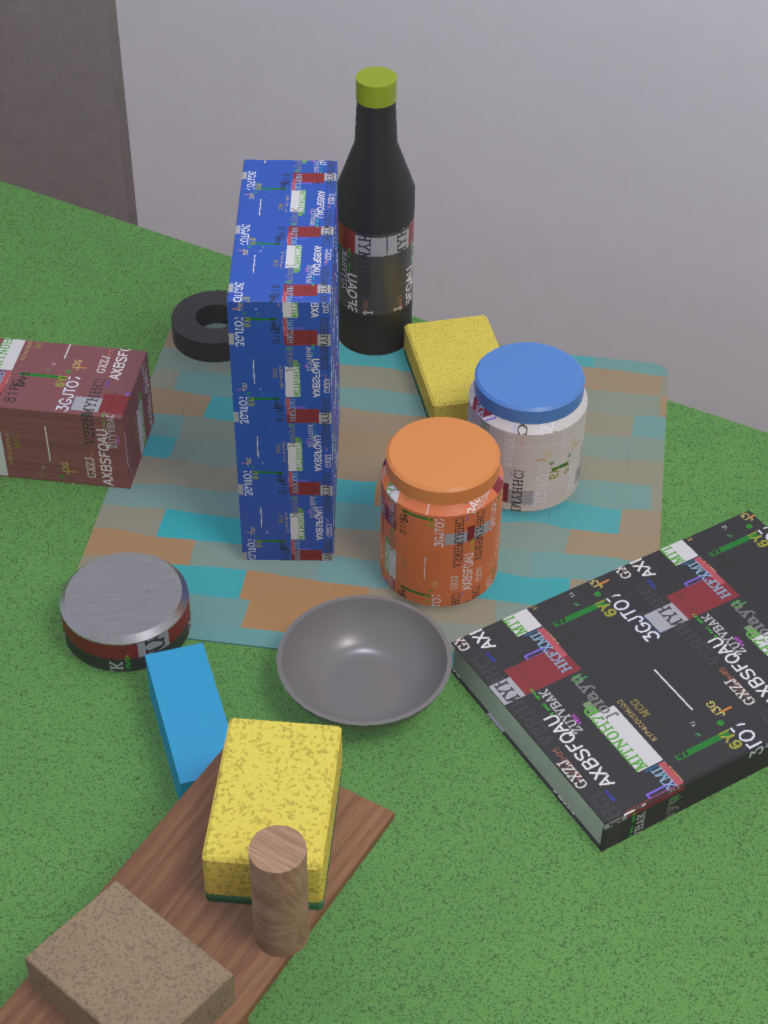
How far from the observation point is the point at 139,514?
1287 mm

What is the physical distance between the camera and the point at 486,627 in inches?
46.21

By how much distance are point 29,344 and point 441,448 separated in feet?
1.123

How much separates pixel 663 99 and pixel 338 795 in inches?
30.68

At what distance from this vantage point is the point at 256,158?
1.798 metres

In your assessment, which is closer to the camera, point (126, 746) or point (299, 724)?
point (299, 724)

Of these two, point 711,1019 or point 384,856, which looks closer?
point 711,1019

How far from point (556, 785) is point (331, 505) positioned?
251 millimetres

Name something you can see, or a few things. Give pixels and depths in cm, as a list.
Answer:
- can (124, 611): 116.8 cm
- box (286, 358): 113.1 cm

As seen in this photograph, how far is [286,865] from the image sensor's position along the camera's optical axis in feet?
2.910

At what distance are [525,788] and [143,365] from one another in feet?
1.419

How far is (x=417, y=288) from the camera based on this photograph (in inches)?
70.89

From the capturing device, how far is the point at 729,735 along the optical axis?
1.109 metres

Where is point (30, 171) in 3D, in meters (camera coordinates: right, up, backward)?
(-0.537, 0.518, -2.717)

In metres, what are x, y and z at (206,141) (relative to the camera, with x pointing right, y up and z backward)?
(-0.180, 0.377, -1.817)

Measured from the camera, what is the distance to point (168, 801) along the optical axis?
1101 millimetres

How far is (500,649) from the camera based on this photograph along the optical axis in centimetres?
115.9

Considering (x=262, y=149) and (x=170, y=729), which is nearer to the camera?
(x=170, y=729)
